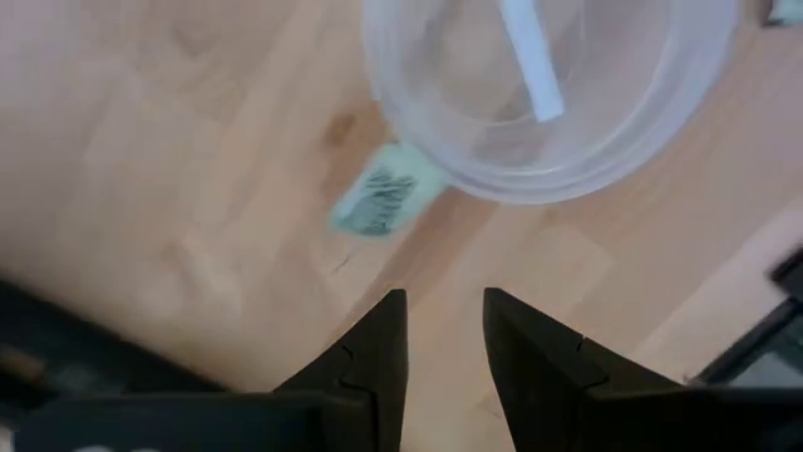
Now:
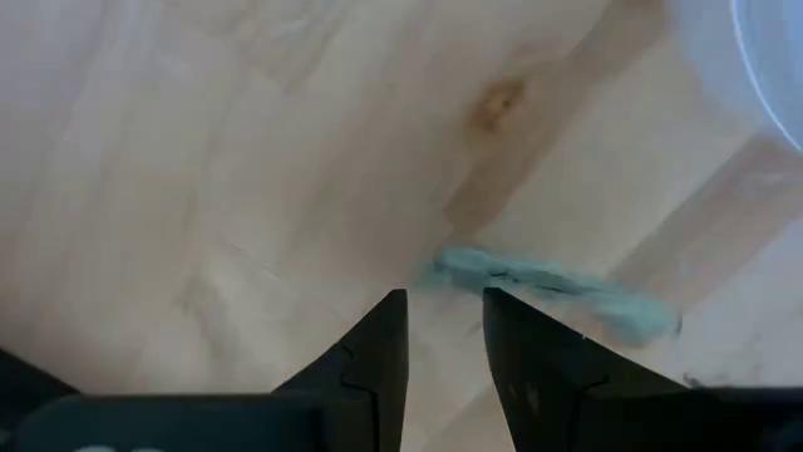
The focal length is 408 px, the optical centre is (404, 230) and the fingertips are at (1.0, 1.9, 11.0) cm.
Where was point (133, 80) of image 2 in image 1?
[130, 121]
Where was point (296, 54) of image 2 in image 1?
[226, 105]
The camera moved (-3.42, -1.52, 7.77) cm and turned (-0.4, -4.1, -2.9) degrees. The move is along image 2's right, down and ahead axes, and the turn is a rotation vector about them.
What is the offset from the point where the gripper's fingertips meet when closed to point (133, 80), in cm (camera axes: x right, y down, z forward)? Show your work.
In image 1: (130, 121)
Lens distortion: too large to triangulate
Depth by eye ≈ 9.9 cm
Right of the camera = (x − centre x) × depth / focal length = (133 − 404) × 9.9 / 408 = -6.6 cm
Down from the camera = (y − centre y) × depth / focal length = (80 − 230) × 9.9 / 408 = -3.6 cm
From the fingertips = (right, down, depth) − fingertips = (-6.6, -3.6, 9.9) − (1.0, 1.9, 11.0) = (-7.6, -5.5, -1.1) cm
Between the fingers? no
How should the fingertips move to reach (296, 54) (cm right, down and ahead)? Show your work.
In image 1: (226, 105)
Lens distortion: small
Corrected for the turn = (226, 105) rotated by (0.4, 4.1, 2.9) degrees = (266, 97)
Disparity in y = 97 − 54 = 43 px
Pixels from centre = 97 − 230 = -133 px
Depth = (focal length × move down − pixels from centre × move ahead) / disparity = (408 × (-1.52) − (-133) × 7.77) / 43 = (-620.16 − (-1033.41)) / 43 = 413.25 / 43 = 9.6 cm
Right of the camera = (x − centre x) × depth / focal length = (296 − 404) × 9.6 / 408 = -2.5 cm
Down from the camera = (y − centre y) × depth / focal length = (54 − 230) × 9.6 / 408 = -4.1 cm
From the fingertips = (right, down, depth) − fingertips = (-2.5, -4.1, 9.6) − (1.0, 1.9, 11.0) = (-3.5, -6.0, -1.4) cm
Between the fingers? no
